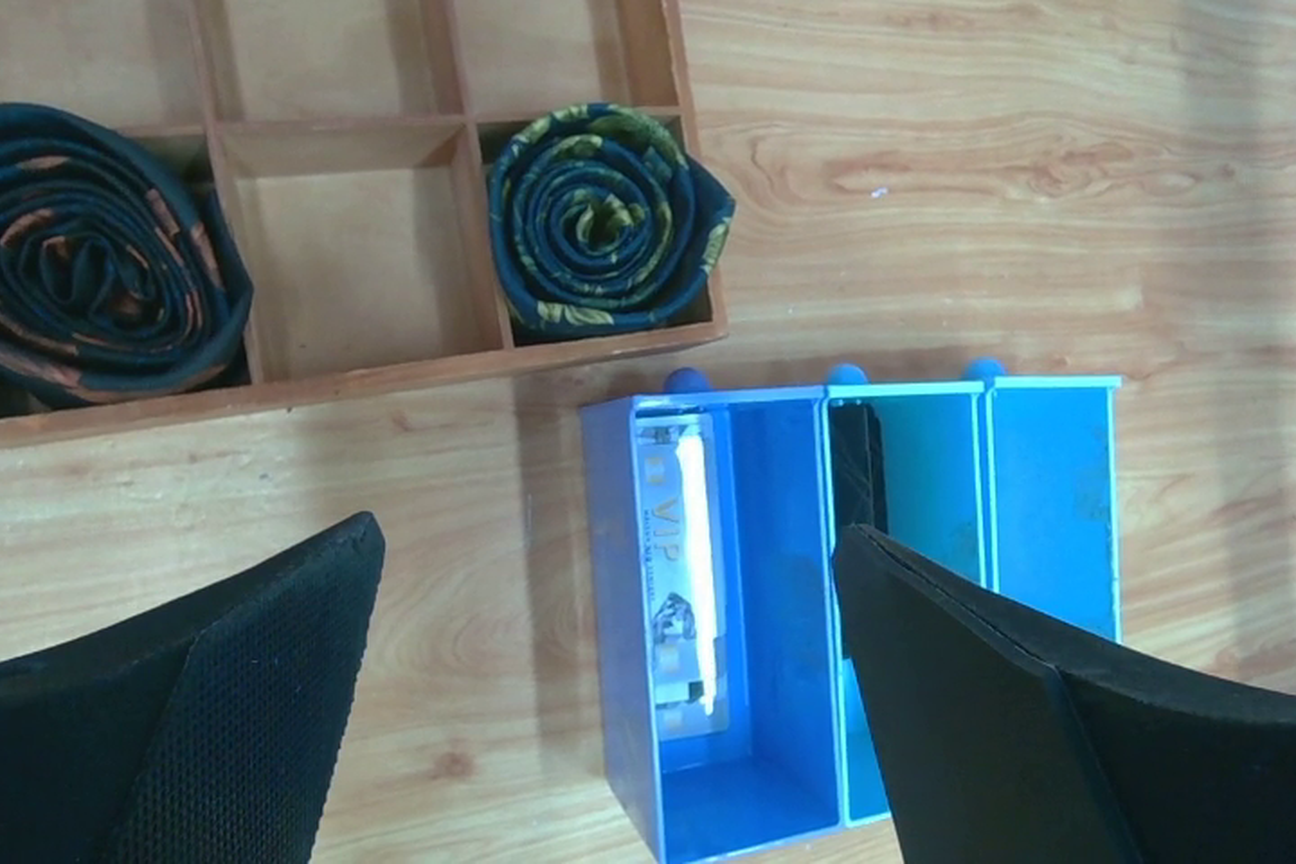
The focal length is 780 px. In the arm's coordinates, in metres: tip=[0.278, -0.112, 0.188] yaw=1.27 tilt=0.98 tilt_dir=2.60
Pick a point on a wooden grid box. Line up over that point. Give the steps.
Wooden grid box: pixel (371, 198)
Spot straight below the gripper: (470, 509)
Offset right in the picture ≈ -0.044 m
Offset up in the picture ≈ 0.121 m
Picture right, in the arm's axes = (cos(yaw), sin(yaw)) = (cos(1.27), sin(1.27)) = (0.296, 0.955)
Picture up, in the arm's axes = (-sin(yaw), cos(yaw)) = (-0.955, 0.296)
Move = offset right × picture right + offset up × picture up = -0.044 × (0.296, 0.955) + 0.121 × (-0.955, 0.296) = (-0.129, -0.006) m
New position = tip + move = (0.278, -0.112) + (-0.129, -0.006) = (0.149, -0.118) m
Distance to move = √((-0.129)² + (-0.006)²) = 0.129 m
Lined up before moving (within 0.02 m)? 0.129 ≥ 0.02, so no
